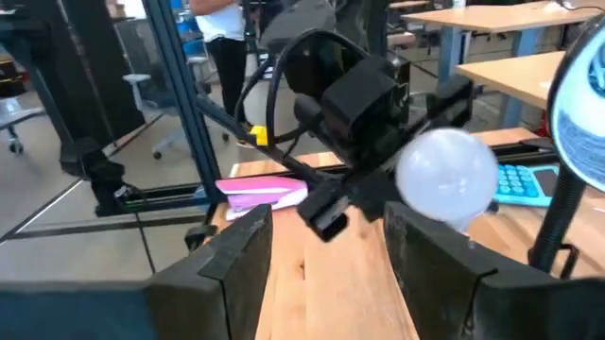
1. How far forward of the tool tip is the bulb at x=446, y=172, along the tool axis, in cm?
approx. 8.5cm
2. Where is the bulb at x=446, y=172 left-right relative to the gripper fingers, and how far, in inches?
3.2in right
